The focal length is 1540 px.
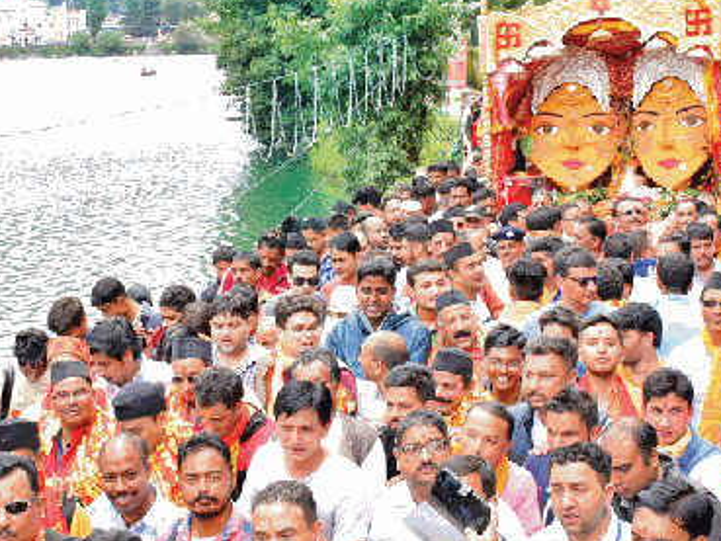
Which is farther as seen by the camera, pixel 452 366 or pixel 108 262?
pixel 108 262

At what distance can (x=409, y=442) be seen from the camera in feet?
15.7

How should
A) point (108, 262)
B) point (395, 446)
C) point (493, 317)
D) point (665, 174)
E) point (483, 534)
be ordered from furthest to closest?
point (108, 262), point (665, 174), point (493, 317), point (395, 446), point (483, 534)

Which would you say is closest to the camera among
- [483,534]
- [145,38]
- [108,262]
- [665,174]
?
[483,534]

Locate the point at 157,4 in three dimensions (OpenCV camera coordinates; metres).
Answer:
(-7.92, -10.34, 59.89)

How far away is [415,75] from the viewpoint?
22.1 meters

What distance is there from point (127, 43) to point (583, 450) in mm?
63606

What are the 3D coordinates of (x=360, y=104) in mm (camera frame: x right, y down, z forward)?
(-3, -2463, 22879)

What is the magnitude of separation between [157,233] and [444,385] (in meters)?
20.1

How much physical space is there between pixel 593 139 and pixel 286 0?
57.9ft

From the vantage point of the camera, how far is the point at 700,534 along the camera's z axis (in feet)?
13.5

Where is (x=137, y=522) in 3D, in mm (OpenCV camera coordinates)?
(-716, 810, 4899)

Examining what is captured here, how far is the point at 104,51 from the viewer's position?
229 ft

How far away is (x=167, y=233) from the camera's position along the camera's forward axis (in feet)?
83.2

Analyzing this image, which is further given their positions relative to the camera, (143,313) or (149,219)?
(149,219)

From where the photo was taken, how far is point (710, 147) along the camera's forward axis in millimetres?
14372

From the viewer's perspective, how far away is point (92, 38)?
6684 centimetres

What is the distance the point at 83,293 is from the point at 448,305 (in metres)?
14.3

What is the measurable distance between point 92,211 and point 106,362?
22.1 metres

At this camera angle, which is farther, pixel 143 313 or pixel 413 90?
pixel 413 90

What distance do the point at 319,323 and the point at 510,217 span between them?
13.1ft

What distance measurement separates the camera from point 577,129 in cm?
1488

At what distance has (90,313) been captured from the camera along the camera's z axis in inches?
695
